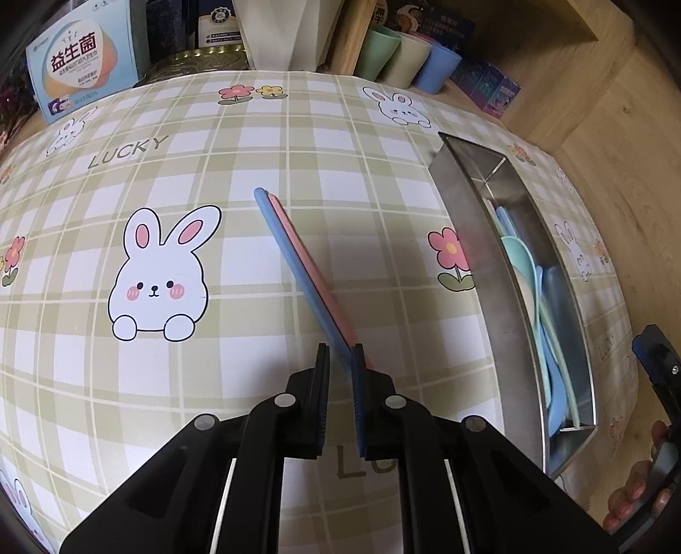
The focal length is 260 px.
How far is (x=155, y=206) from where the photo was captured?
0.15 m

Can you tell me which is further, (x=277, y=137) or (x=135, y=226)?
(x=277, y=137)

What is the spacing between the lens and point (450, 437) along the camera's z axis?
0.06 m

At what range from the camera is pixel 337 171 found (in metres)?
0.19

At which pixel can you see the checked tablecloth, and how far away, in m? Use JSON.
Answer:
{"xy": [212, 170], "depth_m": 0.168}

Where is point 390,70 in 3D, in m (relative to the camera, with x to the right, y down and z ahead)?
(0.089, -0.363, 0.331)

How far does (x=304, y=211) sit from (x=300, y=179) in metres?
0.03

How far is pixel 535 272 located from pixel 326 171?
7.19 inches

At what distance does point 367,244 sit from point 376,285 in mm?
29

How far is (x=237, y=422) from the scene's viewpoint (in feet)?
0.23

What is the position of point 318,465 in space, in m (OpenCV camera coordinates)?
(-0.010, 0.092, 0.110)

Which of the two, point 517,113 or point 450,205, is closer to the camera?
point 450,205

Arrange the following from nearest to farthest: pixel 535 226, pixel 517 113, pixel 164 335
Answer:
pixel 164 335 → pixel 535 226 → pixel 517 113

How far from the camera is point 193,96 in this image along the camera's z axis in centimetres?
20.9

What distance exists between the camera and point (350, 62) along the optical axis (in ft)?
0.88

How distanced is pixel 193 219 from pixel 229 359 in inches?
3.66

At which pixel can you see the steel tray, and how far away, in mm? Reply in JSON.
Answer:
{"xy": [468, 238], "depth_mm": 180}

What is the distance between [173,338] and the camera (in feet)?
0.39

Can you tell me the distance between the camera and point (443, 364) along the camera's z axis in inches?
5.80
